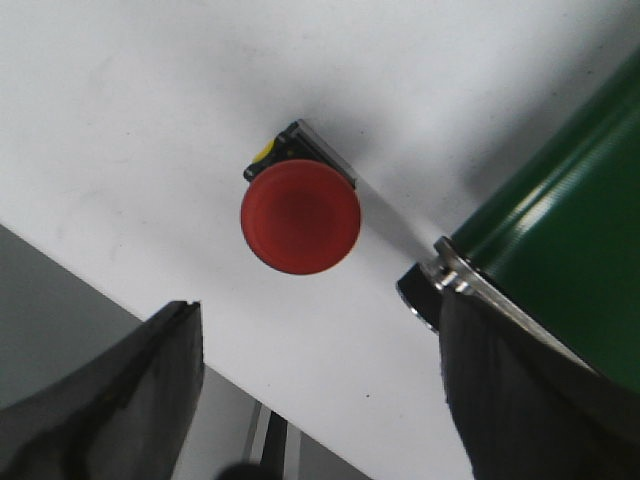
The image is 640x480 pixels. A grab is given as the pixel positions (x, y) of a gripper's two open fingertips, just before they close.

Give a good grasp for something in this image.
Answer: [[220, 188], [382, 202]]

